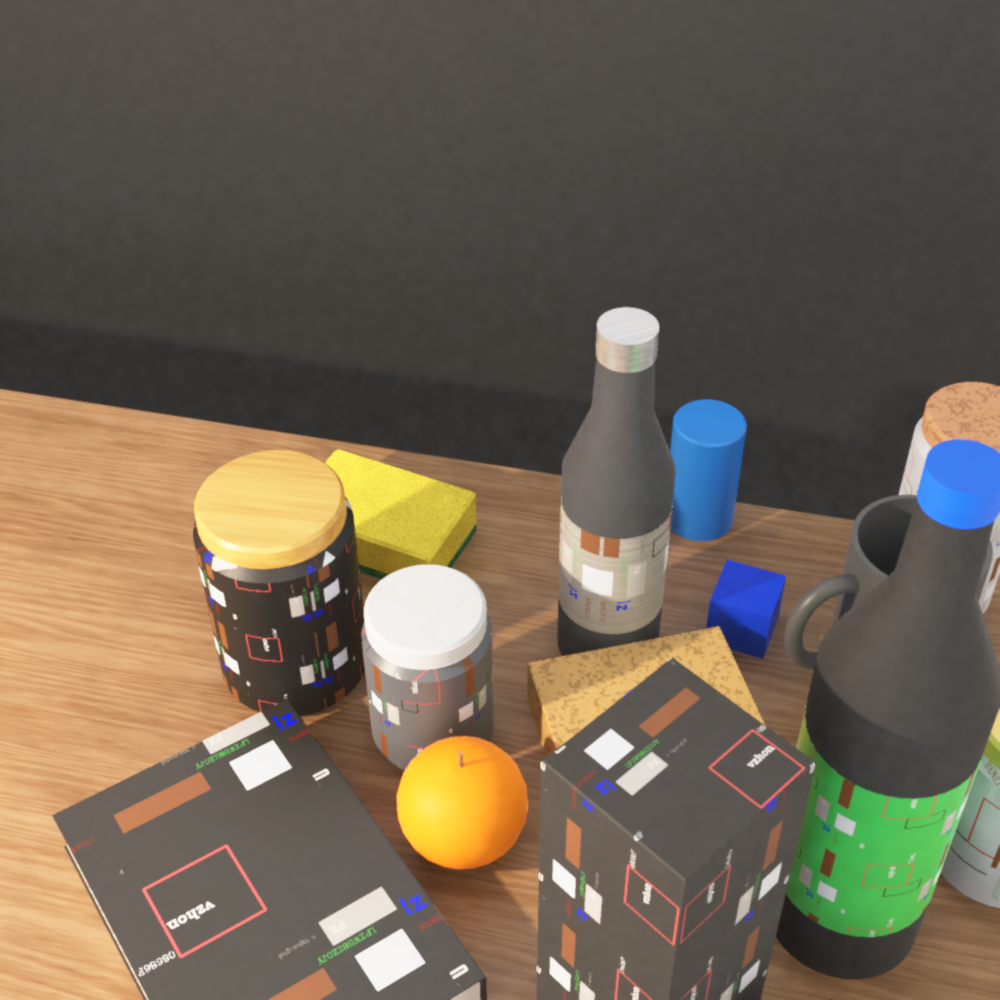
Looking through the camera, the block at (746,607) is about 835 mm away.
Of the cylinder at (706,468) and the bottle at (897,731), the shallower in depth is the bottle.
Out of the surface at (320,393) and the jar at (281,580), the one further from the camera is the surface at (320,393).
